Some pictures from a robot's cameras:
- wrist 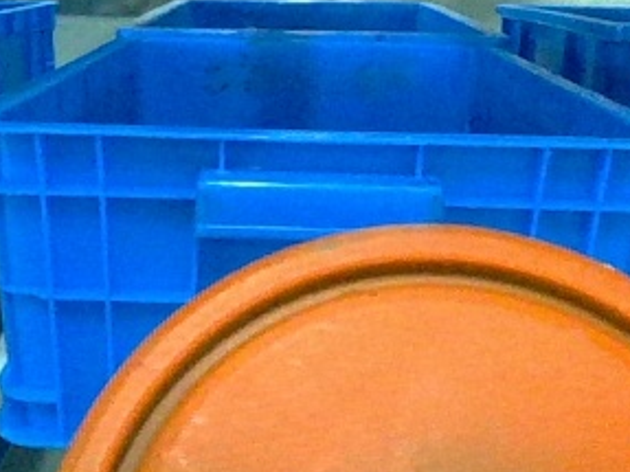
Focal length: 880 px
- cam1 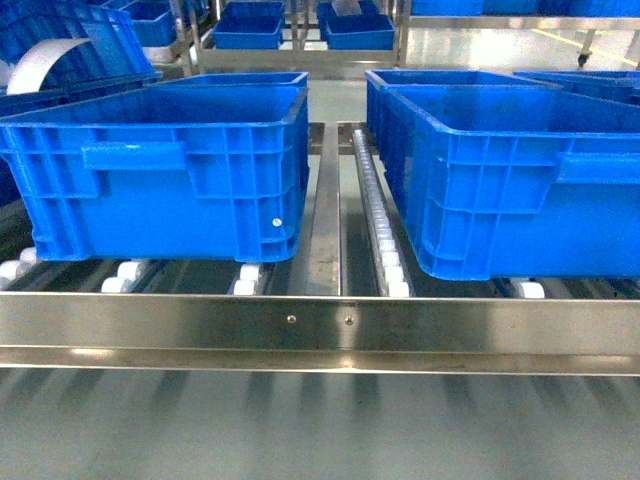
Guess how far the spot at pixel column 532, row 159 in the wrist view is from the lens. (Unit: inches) The spot at pixel column 532, row 159 in the wrist view has a depth from the camera of 15.2 inches.
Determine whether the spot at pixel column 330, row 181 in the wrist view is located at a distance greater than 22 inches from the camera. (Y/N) N
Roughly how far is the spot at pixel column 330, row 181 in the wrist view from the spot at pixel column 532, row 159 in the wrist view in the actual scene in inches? The distance from the spot at pixel column 330, row 181 in the wrist view to the spot at pixel column 532, row 159 in the wrist view is 3.4 inches.
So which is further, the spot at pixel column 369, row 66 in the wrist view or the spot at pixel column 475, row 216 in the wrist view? Checking the spot at pixel column 369, row 66 in the wrist view against the spot at pixel column 475, row 216 in the wrist view, the farther from the camera turns out to be the spot at pixel column 369, row 66 in the wrist view.
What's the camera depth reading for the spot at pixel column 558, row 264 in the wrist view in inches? Looking through the camera, the spot at pixel column 558, row 264 in the wrist view is about 3.5 inches away.
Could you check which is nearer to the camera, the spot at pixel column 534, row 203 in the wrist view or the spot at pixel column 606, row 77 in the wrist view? Of the spot at pixel column 534, row 203 in the wrist view and the spot at pixel column 606, row 77 in the wrist view, the one in front from the camera's view is the spot at pixel column 534, row 203 in the wrist view.
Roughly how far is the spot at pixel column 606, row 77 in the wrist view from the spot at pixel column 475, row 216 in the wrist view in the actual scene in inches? The estimated distance from the spot at pixel column 475, row 216 in the wrist view to the spot at pixel column 606, row 77 in the wrist view is 21.1 inches.
